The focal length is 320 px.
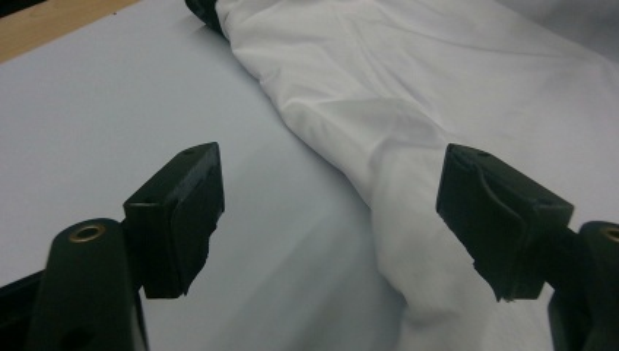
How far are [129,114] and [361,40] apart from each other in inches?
5.80

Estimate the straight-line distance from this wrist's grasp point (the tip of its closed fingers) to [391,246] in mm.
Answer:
41

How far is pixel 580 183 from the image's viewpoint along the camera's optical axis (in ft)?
0.50

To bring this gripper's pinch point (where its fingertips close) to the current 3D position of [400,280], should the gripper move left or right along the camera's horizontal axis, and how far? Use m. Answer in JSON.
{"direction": "right", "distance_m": 0.026}

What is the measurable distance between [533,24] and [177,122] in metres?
0.26

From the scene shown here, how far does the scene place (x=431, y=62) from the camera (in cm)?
20.3

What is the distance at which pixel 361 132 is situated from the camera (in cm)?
16.5

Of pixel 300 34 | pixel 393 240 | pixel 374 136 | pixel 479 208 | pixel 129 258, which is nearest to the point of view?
pixel 129 258

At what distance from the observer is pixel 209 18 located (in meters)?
0.20

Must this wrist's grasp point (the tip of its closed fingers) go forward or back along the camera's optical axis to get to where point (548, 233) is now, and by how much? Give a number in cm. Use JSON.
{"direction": "back", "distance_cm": 4.0}

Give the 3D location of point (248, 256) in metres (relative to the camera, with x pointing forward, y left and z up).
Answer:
(0.135, 0.026, -0.034)

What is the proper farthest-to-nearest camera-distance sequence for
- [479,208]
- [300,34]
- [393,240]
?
[300,34] → [393,240] → [479,208]

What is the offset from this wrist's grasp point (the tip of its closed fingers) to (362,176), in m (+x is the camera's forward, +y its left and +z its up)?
(0.036, -0.015, 0.002)

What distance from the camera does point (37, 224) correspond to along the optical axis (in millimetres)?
141

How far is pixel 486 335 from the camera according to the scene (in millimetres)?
118

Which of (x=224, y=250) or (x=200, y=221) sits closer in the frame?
(x=200, y=221)

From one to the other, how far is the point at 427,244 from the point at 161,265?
10.2cm

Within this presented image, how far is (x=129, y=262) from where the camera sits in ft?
0.20

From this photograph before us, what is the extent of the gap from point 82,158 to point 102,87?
0.178 feet

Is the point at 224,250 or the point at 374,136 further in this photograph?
the point at 374,136

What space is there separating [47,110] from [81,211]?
0.256 ft

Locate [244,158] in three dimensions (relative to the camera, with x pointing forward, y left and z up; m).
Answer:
(0.163, 0.033, 0.009)

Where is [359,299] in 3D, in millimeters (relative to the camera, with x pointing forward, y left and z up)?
(125, -20, -49)

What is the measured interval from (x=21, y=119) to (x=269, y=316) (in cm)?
17.8

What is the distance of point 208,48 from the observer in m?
0.21

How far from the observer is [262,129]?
0.17 metres

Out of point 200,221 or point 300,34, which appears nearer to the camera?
point 200,221
